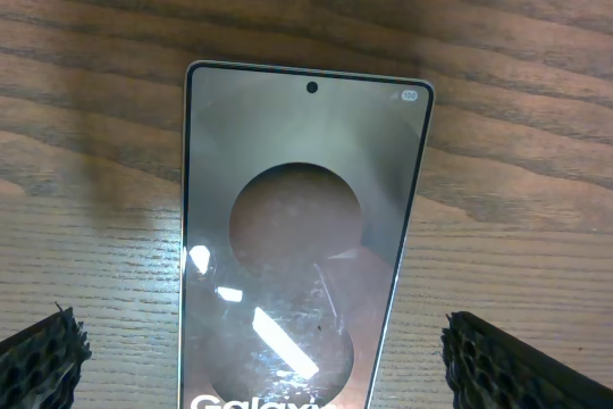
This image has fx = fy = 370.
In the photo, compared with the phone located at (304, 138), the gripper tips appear lower.
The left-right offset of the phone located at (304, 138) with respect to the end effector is 1.7 centimetres right.
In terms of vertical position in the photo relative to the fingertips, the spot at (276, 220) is further up.
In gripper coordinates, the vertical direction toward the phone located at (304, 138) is up.
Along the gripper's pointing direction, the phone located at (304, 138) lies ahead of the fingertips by 5.0 centimetres.
